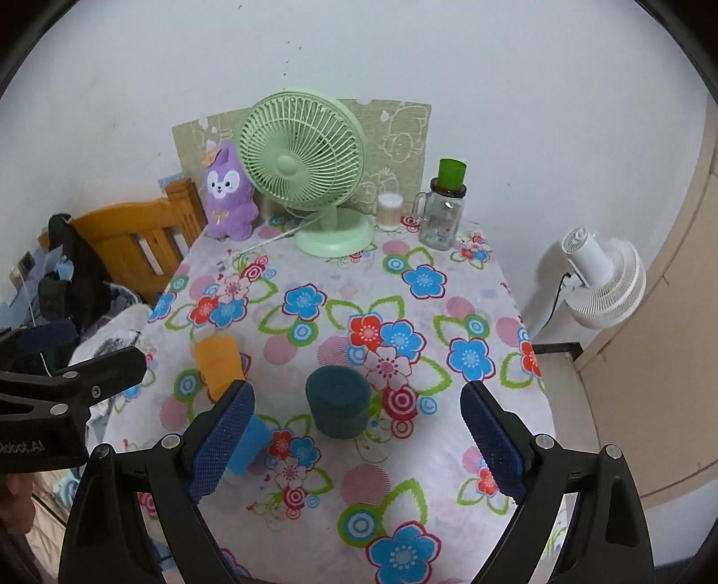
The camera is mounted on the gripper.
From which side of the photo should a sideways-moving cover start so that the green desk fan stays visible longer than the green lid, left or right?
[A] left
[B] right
[B] right

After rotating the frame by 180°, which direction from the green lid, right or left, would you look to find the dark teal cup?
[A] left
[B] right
[B] right

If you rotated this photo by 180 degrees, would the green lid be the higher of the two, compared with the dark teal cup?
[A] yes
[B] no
[B] no

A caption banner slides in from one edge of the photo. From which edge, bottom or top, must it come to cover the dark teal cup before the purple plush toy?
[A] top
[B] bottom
[B] bottom

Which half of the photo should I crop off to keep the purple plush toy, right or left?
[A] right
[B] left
[A] right

